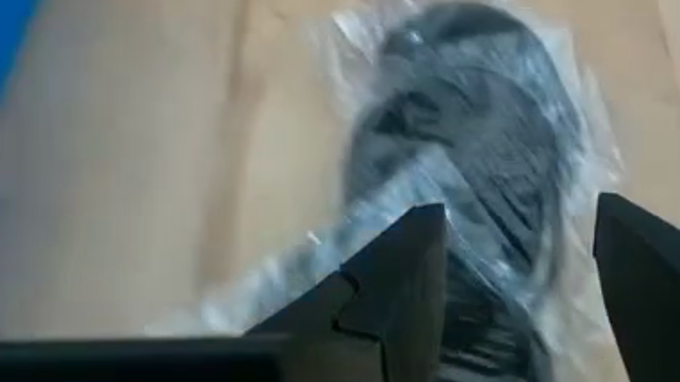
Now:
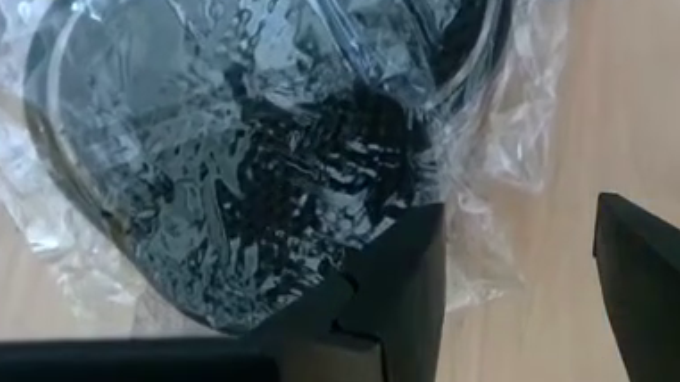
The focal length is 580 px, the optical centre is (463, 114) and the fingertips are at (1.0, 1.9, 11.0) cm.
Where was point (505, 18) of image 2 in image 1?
[559, 229]
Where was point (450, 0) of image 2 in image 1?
[525, 225]
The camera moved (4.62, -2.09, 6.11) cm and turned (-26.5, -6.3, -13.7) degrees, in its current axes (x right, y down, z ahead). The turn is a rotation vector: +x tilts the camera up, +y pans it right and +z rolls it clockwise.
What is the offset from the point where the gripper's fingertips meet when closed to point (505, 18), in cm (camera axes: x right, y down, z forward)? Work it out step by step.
In image 1: (559, 229)
Lens distortion: small
Corrected for the turn = (559, 229) rotated by (26.5, 6.3, 13.7) degrees = (629, -14)
Parallax in x = 629 − 505 = 124 px
Pixels from centre = 629 − 463 = 166 px
Depth = (focal length × move right − pixels from centre × move ahead) ÷ parallax = (580 × 4.62 − 166 × 6.11) ÷ 124 = (2679.6 − 1014.26) ÷ 124 = 1665.34 ÷ 124 = 13.4 cm
Right of the camera = (x − centre x) × depth ÷ focal length = (505 − 463) × 13.4 ÷ 580 = 1.0 cm
Down from the camera = (y − centre y) × depth ÷ focal length = (18 − 114) × 13.4 ÷ 580 = -2.2 cm
Offset = (right, down, depth) − fingertips = (1.0, -2.2, 13.4) − (1.0, 1.9, 11.0) = (0.0, -4.1, 2.4) cm
Is that point where the fingertips would close? no
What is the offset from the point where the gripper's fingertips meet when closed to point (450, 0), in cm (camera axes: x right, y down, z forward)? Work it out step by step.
In image 1: (525, 225)
Lens distortion: small
Corrected for the turn = (525, 225) rotated by (26.5, 6.3, 13.7) degrees = (596, -26)
Parallax in x = 596 − 450 = 146 px
Pixels from centre = 596 − 463 = 133 px
Depth = (focal length × move right − pixels from centre × move ahead) ÷ parallax = (580 × 4.62 − 133 × 6.11) ÷ 146 = (2679.6 − 812.63) ÷ 146 = 1866.97 ÷ 146 = 12.8 cm
Right of the camera = (x − centre x) × depth ÷ focal length = (450 − 463) × 12.8 ÷ 580 = -0.3 cm
Down from the camera = (y − centre y) × depth ÷ focal length = (0 − 114) × 12.8 ÷ 580 = -2.5 cm
Offset = (right, down, depth) − fingertips = (-0.3, -2.5, 12.8) − (1.0, 1.9, 11.0) = (-1.3, -4.4, 1.8) cm
Is that point where the fingertips would close? no
